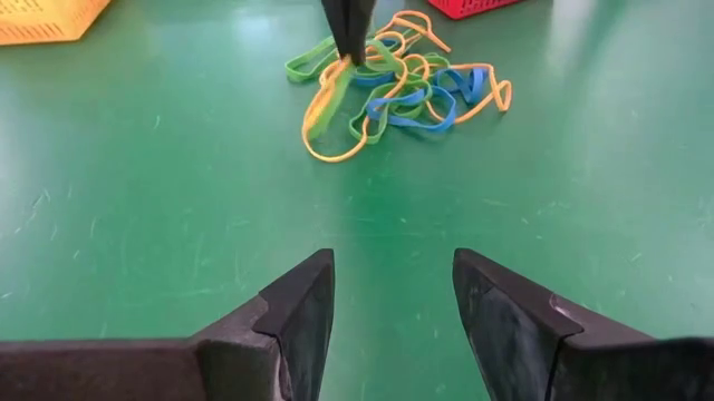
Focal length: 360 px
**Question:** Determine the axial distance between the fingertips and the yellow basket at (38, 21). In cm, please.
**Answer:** 26.1

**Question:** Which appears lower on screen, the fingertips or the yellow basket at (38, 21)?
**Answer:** the fingertips

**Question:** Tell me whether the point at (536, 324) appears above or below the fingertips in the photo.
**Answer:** below

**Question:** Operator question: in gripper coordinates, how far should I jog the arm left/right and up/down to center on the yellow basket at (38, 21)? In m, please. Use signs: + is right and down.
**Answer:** (-0.300, -0.100)

